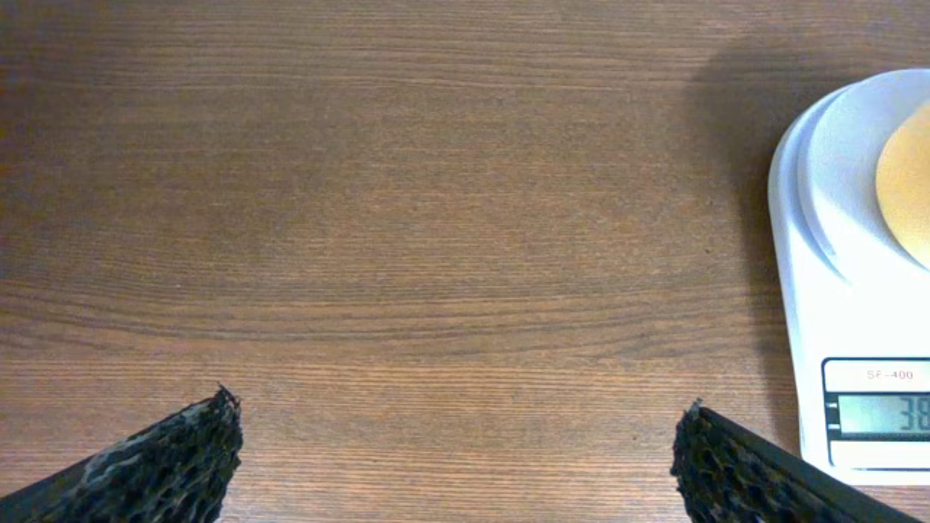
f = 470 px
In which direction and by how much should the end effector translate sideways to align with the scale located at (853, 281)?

20.1 centimetres to the right

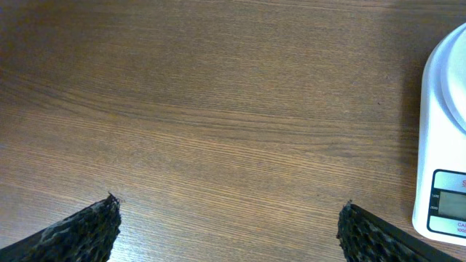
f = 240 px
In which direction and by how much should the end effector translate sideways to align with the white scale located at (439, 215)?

18.1 centimetres to the right

